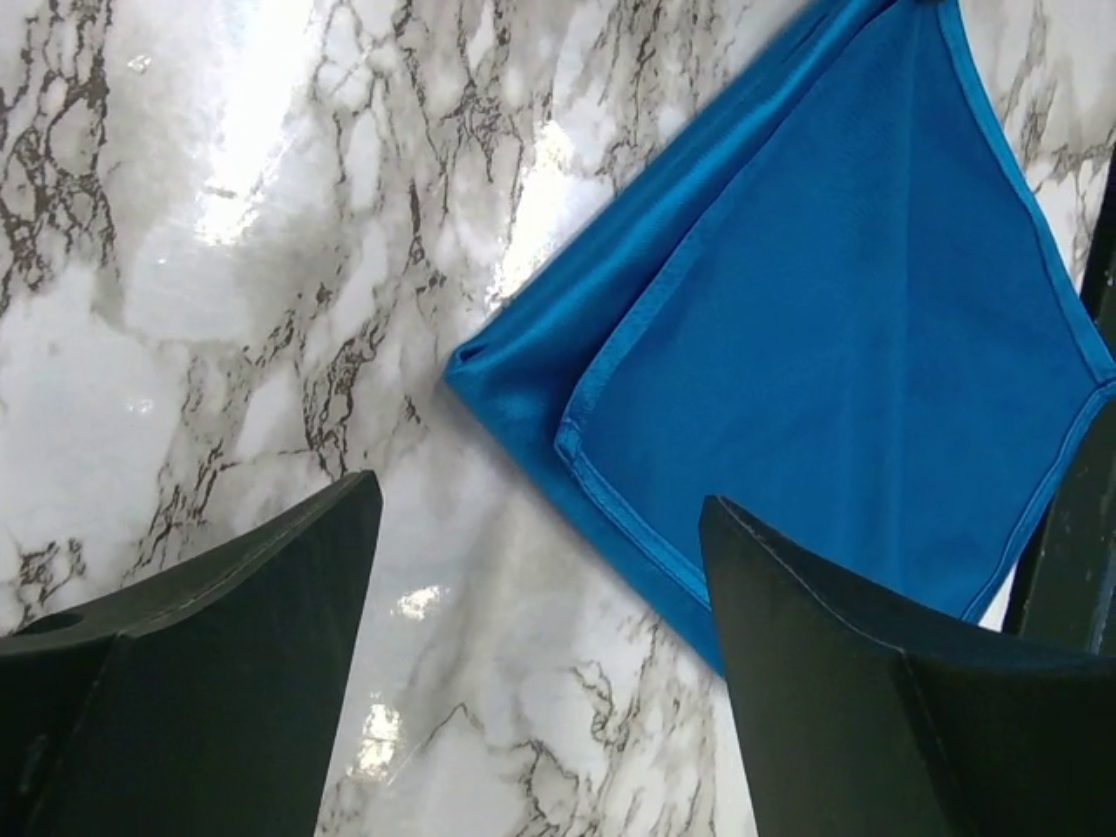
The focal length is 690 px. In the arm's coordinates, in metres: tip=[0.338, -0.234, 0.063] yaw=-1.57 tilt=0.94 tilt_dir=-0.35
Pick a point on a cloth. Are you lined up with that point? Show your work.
Cloth: pixel (820, 323)
Where the gripper would land, going straight down: (473, 493)
Gap right in the image ~ 0.129 m
Gap up in the image ~ 0.053 m
Image right, in the arm's axes = (cos(yaw), sin(yaw)) = (cos(-1.57), sin(-1.57)) = (0.001, -1.000)
Image up, in the arm's axes = (-sin(yaw), cos(yaw)) = (1.000, 0.001)
Move = gap right * image right + gap up * image up = 0.129 * (0.001, -1.000) + 0.053 * (1.000, 0.001) = (0.053, -0.129) m
Target = tip + move = (0.338, -0.234) + (0.053, -0.129) = (0.391, -0.363) m
Distance to move = sqrt(0.053**2 + (-0.129)**2) = 0.139 m
Lined up (within 0.02 m)? 0.139 >= 0.02, so no
